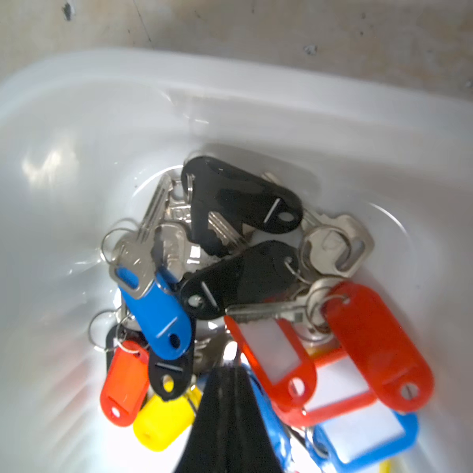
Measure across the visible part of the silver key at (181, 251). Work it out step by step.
Physical size ≈ 1.6 cm
Edge pixels: (166, 269), (190, 241)
Apparent size = √((190 - 166)² + (269 - 241)²) = 37 px
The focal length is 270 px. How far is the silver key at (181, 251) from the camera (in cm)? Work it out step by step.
Distance from the camera = focal length · physical size / apparent size = 270 · 1.6 / 37 = 11.7 cm
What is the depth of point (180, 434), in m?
0.141
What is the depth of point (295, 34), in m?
0.101
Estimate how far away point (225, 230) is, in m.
0.108
